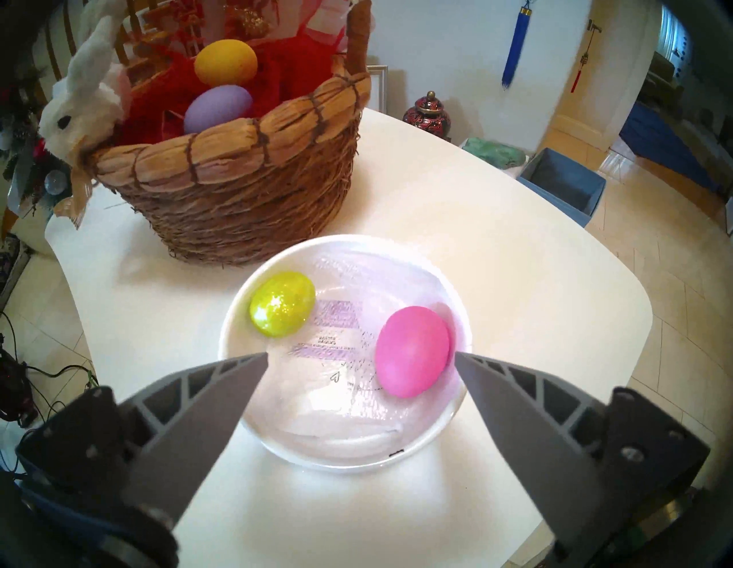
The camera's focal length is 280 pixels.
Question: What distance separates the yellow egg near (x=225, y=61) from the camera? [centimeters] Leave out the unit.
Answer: 18.1

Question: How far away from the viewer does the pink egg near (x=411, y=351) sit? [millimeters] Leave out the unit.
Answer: 145

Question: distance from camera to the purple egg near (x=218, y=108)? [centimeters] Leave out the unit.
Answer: 16.8

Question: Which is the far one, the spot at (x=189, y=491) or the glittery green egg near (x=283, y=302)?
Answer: glittery green egg near (x=283, y=302)

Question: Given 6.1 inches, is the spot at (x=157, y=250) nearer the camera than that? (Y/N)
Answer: N.

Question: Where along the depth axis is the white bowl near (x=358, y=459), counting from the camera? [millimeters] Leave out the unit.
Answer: 120

